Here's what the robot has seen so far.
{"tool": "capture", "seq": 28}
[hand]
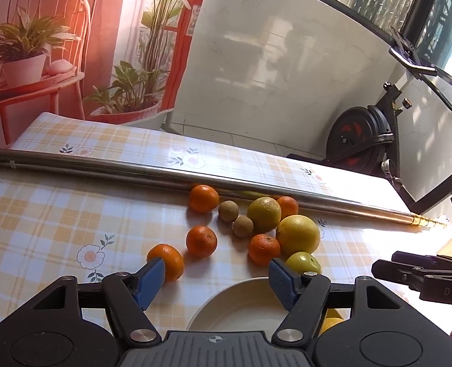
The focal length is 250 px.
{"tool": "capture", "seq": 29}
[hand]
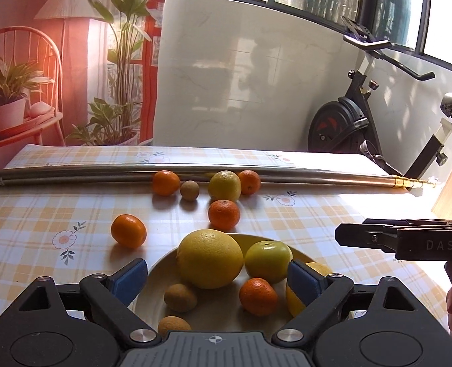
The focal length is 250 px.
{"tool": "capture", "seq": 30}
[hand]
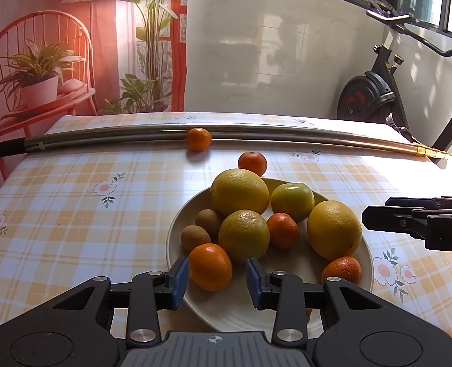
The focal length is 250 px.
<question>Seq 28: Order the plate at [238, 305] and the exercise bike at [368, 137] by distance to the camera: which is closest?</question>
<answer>Of the plate at [238, 305] and the exercise bike at [368, 137], the shallower in depth is the plate.</answer>
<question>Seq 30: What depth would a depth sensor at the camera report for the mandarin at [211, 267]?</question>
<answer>The camera is separated from the mandarin at [211, 267] by 7.1 inches.</answer>
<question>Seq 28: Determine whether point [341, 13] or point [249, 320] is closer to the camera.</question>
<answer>Of point [341, 13] and point [249, 320], the camera is closer to point [249, 320].</answer>
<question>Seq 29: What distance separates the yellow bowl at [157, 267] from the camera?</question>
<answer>The yellow bowl at [157, 267] lies at roughly 8.1 inches from the camera.</answer>
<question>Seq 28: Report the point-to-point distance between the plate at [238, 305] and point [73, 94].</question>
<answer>As the crow flies, the plate at [238, 305] to point [73, 94] is 32.1 inches.</answer>
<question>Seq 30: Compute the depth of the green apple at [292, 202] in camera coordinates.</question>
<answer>The distance between the camera and the green apple at [292, 202] comes out to 9.6 inches.</answer>
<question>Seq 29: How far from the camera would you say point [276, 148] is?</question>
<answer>The distance from the camera to point [276, 148] is 66.0 inches.</answer>
